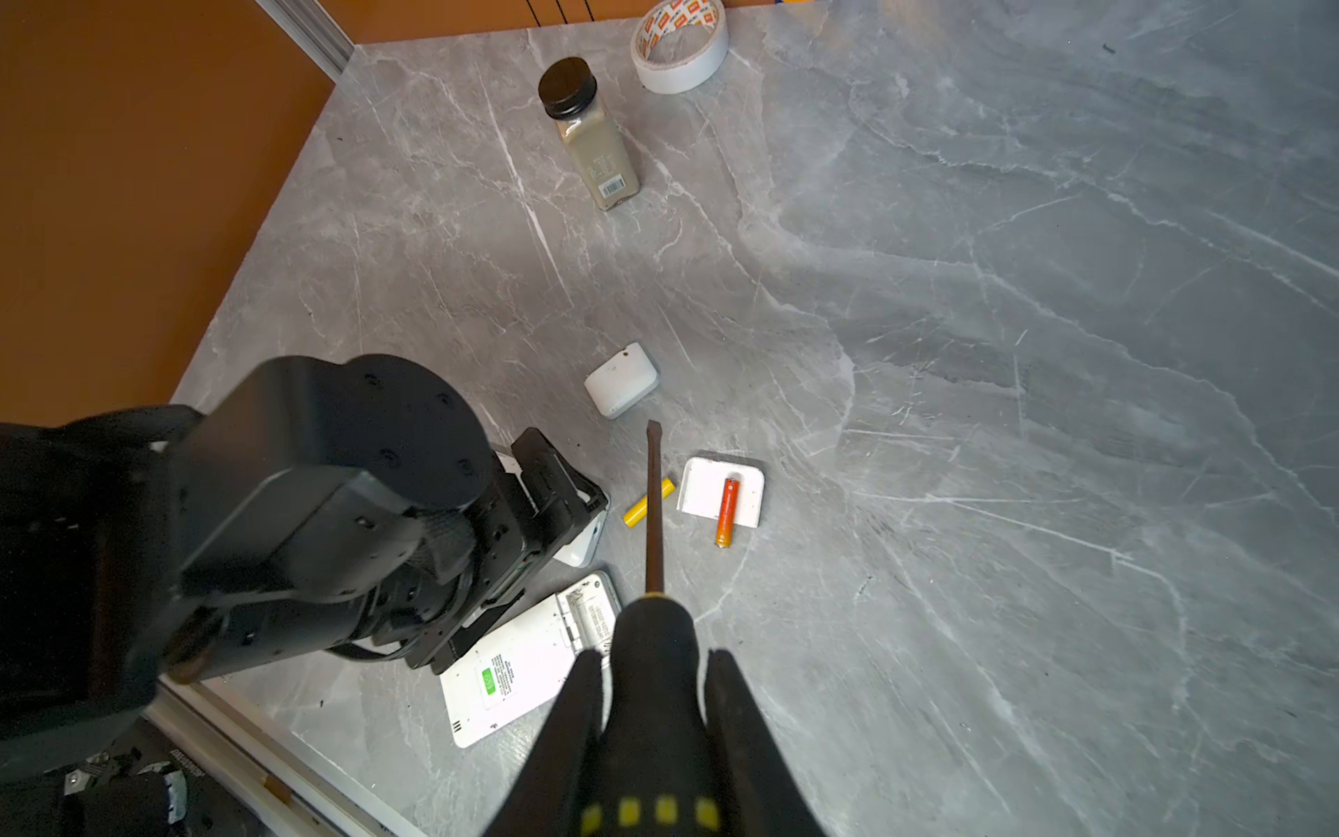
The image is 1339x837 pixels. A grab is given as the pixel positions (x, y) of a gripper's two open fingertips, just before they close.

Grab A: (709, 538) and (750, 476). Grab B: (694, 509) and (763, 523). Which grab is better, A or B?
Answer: B

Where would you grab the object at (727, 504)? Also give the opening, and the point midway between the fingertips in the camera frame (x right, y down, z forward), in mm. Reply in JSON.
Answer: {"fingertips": [[704, 508], [753, 517]], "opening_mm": 34, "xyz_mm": [51, 68, 321]}

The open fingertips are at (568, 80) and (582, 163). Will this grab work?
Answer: Yes

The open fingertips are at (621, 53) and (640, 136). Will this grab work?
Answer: No

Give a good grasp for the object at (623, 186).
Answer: [[547, 139], [615, 93]]

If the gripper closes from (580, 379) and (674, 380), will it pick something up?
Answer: Yes

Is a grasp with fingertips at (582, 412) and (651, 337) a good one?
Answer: Yes

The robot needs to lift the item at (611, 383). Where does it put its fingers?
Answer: [[608, 356], [642, 414]]

